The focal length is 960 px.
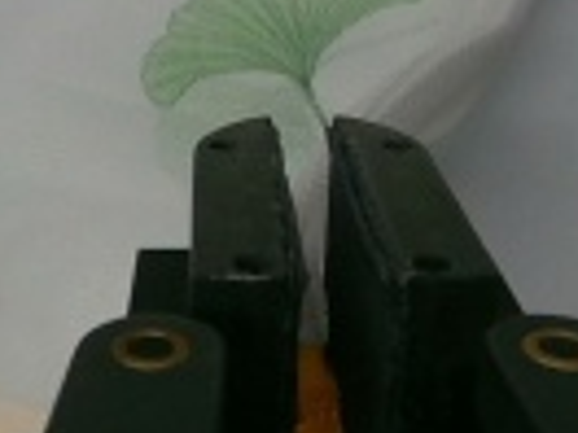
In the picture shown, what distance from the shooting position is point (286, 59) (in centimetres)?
17.7

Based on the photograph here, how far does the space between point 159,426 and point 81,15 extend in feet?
0.482

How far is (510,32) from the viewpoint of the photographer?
17.4cm

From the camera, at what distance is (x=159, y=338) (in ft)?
0.239

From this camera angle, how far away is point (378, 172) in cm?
9.5

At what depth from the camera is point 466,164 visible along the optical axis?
0.165 meters

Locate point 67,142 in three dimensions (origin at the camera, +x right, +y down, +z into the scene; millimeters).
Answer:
(-42, -14, 179)

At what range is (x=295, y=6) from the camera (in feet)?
0.601

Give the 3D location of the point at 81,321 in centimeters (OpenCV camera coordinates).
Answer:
(-3.5, 1.8, 16.1)

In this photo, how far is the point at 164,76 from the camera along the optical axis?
0.182 meters

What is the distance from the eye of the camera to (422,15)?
176 mm

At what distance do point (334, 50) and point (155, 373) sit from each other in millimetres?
117

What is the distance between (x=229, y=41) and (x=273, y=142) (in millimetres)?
78

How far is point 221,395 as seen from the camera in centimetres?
6.7

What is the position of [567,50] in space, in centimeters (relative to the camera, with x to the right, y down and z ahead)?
(4.9, -3.0, 17.2)

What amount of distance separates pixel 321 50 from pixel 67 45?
0.054 metres
